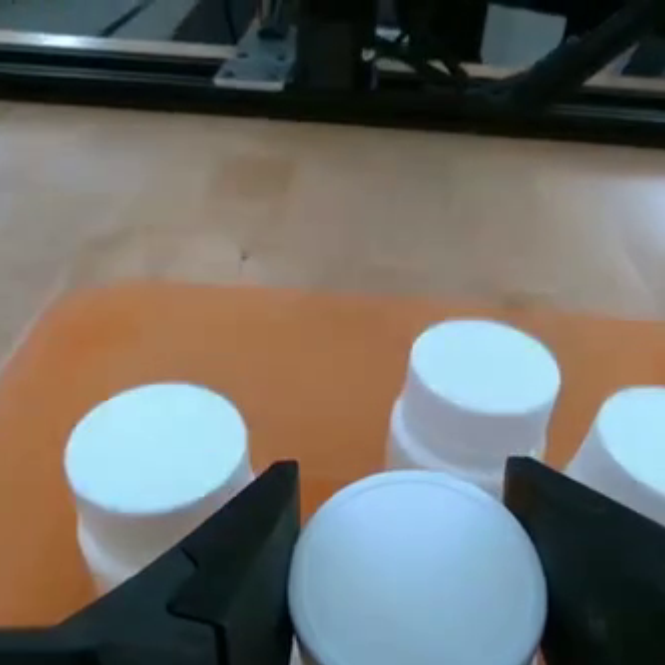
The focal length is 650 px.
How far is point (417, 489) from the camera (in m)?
0.092
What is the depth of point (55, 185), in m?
0.362
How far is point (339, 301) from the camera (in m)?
0.289
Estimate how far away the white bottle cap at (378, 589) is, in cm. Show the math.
Actual size ~ 3.3 cm
Edges: (289, 585), (545, 599)
Size in the image = sqrt((545 - 289)**2 + (599 - 585)**2) = 256 px
Distance = focal length * actual size / size in the image = 650 * 3.3 / 256 = 8.4 cm
